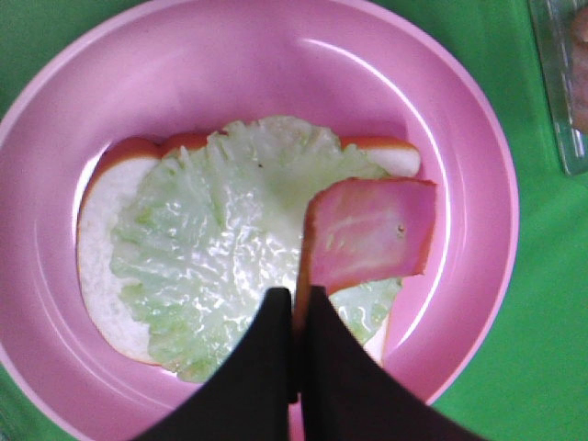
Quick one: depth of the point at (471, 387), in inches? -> 10.2
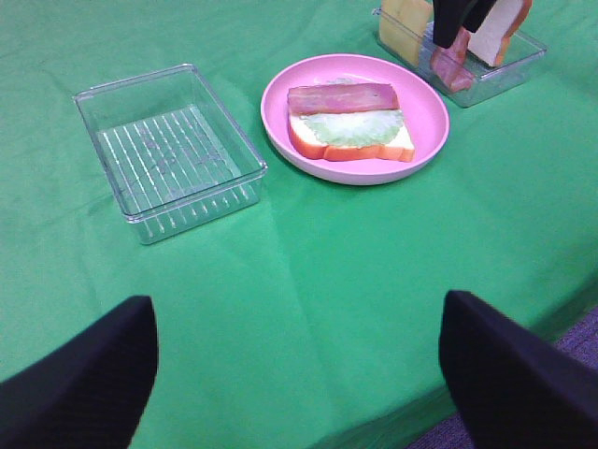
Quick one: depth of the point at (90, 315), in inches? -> 14.9
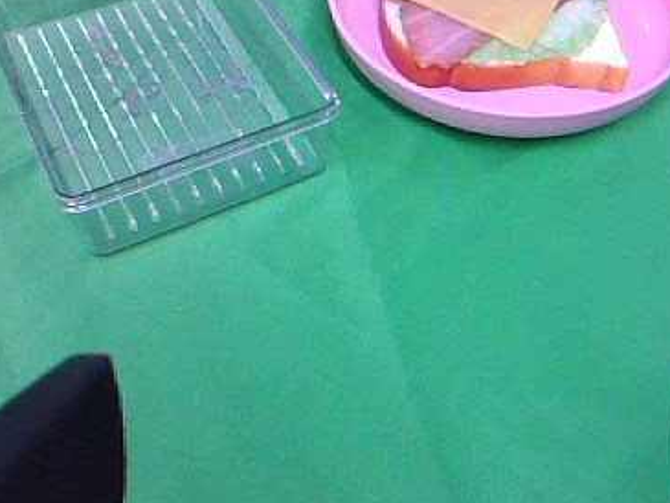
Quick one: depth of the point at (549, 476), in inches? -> 14.6
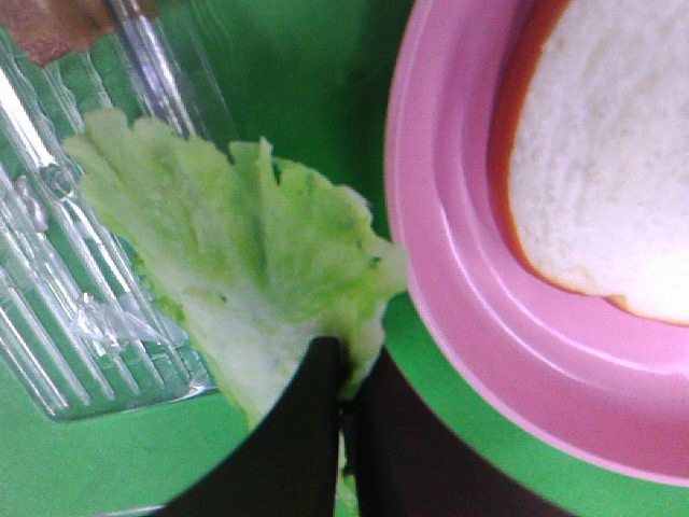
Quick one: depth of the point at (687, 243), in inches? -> 5.4
